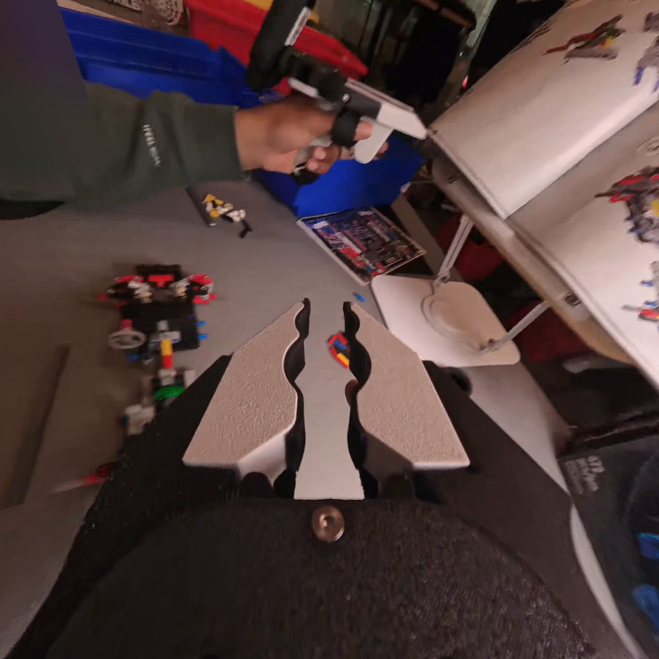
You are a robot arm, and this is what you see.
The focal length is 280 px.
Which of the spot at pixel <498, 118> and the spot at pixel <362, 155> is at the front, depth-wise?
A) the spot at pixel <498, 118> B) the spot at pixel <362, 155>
A) the spot at pixel <498, 118>
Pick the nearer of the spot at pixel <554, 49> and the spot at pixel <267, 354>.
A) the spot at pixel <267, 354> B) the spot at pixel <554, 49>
A) the spot at pixel <267, 354>
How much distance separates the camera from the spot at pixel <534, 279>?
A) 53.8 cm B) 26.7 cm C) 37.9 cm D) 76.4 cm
B) 26.7 cm
